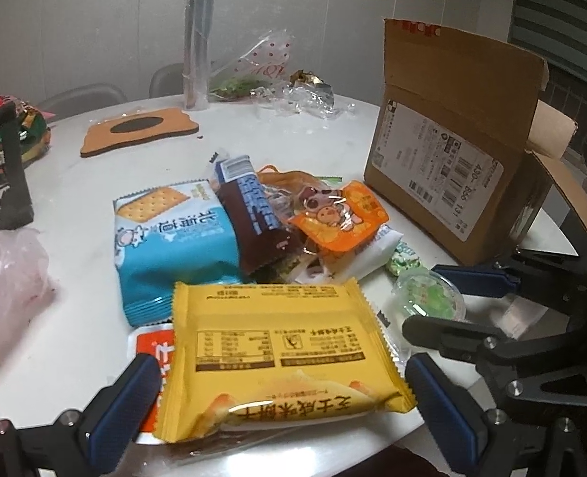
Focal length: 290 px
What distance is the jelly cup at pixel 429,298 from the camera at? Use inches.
6.0 in
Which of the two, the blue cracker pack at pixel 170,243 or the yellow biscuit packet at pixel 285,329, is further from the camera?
the blue cracker pack
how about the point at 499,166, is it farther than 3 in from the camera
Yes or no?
yes
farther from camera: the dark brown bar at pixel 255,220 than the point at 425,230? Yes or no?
no
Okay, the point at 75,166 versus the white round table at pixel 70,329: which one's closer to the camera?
the white round table at pixel 70,329
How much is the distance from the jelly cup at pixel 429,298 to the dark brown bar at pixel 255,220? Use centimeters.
10.8 cm
